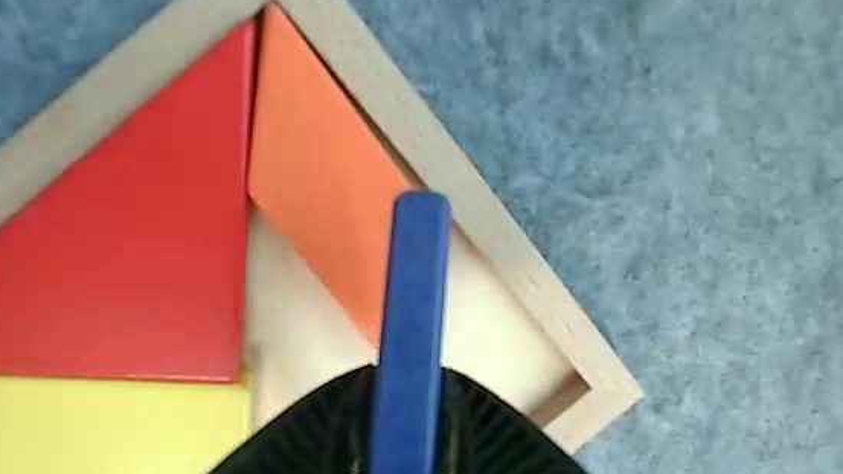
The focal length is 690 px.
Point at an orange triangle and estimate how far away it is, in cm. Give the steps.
Location: (323, 185)
Edge pixels: (267, 219), (376, 133)
Apparent size = √((376 - 267)² + (219 - 133)²) = 139 px
Physical size ≈ 2.6 cm
Distance = focal length · physical size / apparent size = 690 · 2.6 / 139 = 12.9 cm
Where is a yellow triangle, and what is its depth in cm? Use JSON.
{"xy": [86, 459], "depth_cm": 13.6}
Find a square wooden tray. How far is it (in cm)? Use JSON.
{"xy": [339, 29], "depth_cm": 12.7}
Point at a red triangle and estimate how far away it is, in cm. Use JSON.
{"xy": [125, 261], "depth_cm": 12.7}
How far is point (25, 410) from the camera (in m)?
0.13
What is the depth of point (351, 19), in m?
0.13
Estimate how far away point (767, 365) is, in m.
0.17
